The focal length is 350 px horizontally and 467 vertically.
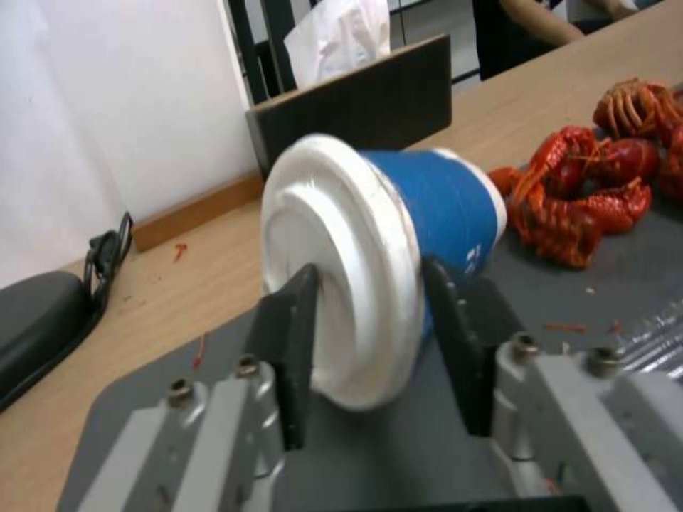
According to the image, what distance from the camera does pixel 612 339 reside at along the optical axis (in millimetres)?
152

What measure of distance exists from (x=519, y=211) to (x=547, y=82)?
30.9 cm

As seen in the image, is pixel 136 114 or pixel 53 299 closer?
pixel 53 299

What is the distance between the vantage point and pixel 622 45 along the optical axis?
18.36 inches

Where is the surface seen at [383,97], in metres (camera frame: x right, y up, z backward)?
(0.047, 0.133, -0.379)

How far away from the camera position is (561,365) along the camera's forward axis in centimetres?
6.9

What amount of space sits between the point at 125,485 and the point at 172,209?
1.238 ft

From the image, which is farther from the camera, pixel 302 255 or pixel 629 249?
pixel 629 249

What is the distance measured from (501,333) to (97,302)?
334 mm

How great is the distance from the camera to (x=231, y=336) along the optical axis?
0.23 meters

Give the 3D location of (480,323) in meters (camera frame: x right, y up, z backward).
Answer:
(0.035, -0.012, -0.087)

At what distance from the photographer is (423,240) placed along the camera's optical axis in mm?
125

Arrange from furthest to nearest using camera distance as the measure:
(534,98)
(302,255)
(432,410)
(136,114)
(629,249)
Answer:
(534,98)
(136,114)
(629,249)
(432,410)
(302,255)

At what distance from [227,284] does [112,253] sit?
15.4cm

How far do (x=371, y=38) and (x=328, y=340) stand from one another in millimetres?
354

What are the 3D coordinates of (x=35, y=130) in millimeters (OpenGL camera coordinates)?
(-323, 103, -366)

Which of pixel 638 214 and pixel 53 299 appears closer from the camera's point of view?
pixel 638 214

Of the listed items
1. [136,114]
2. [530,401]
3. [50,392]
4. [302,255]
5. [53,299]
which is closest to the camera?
[530,401]

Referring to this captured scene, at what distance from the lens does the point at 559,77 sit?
441 millimetres

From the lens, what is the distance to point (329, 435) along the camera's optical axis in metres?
0.16

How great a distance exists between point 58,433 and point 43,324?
0.306ft

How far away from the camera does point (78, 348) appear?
0.28 meters

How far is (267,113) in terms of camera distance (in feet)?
1.10
